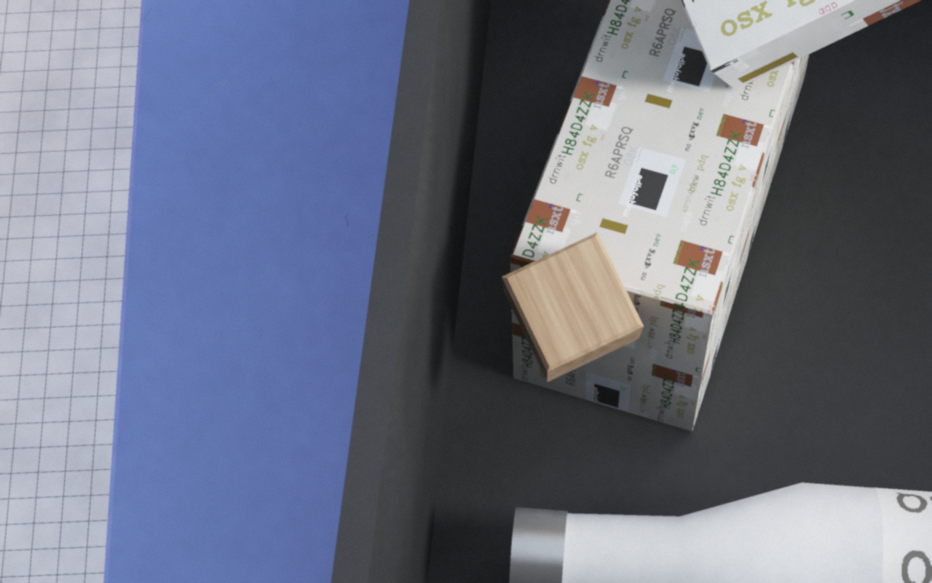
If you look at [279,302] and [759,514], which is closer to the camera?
[759,514]

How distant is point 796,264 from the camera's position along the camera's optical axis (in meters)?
0.699

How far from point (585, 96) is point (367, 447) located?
0.617ft

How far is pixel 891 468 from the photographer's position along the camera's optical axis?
0.659 metres

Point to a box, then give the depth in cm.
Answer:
(657, 201), 60.8 cm

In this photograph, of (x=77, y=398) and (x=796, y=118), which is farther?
(x=77, y=398)

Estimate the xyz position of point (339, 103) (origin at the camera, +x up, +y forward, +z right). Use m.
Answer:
(0.075, 0.744, -0.050)

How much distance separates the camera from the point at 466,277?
701mm

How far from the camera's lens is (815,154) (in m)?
0.722

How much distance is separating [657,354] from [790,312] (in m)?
0.086

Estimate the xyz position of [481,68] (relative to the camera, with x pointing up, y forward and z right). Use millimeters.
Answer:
(88, 736, 6)

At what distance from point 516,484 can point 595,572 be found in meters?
0.068

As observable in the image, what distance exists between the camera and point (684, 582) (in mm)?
597

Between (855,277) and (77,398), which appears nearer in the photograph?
(855,277)

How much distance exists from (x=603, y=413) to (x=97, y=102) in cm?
90.8

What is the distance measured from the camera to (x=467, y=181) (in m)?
0.705

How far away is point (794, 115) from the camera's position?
731 millimetres

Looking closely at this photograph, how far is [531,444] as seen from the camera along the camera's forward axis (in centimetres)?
66.8
